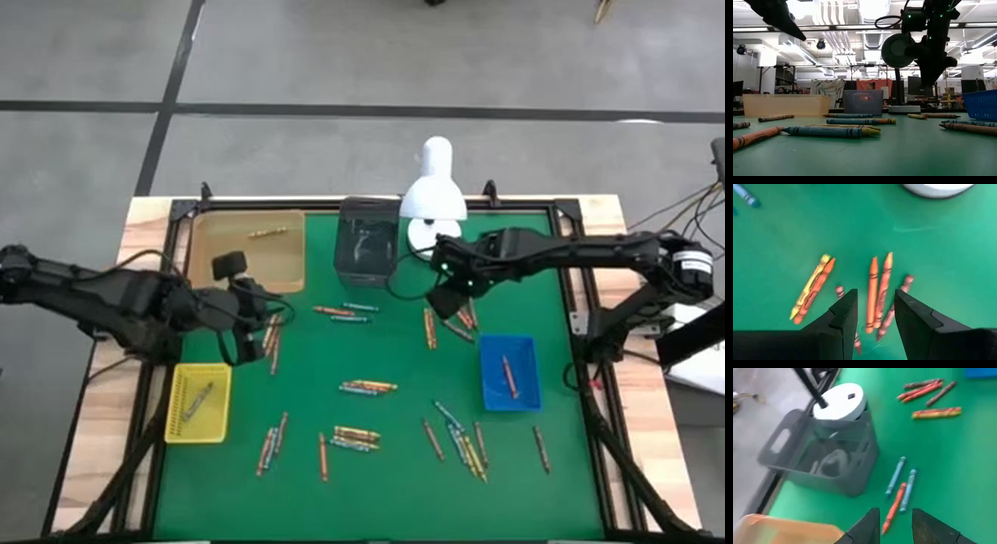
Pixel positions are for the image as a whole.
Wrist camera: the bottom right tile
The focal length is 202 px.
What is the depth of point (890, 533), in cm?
31.7
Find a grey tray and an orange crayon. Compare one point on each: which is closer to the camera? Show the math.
Grey tray: at (827, 461), depth ≈ 42.6 cm
Orange crayon: at (891, 508), depth ≈ 32.8 cm
Compare the depths: 32.8 < 42.6
Answer: orange crayon
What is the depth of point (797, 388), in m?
2.33
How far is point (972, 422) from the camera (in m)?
0.37
